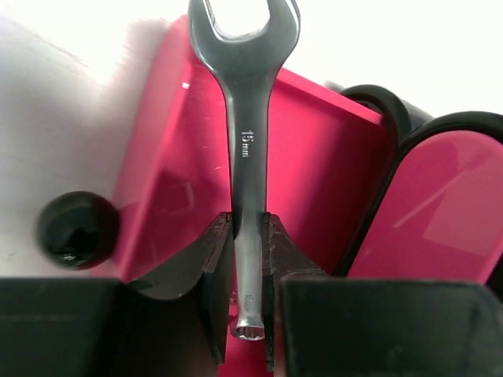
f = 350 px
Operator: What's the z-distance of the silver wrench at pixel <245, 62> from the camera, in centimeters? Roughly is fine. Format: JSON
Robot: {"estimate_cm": 10}
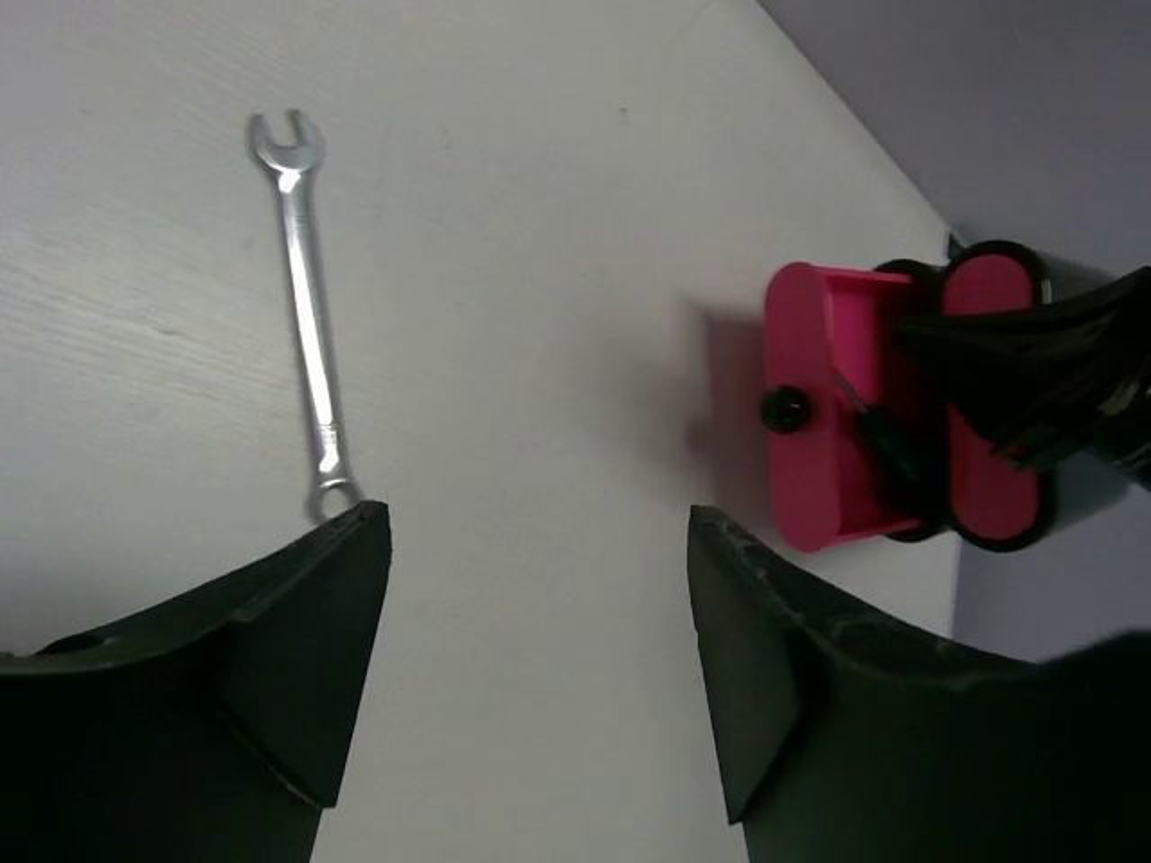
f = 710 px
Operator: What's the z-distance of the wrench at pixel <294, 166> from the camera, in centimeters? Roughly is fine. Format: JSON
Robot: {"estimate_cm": 31}
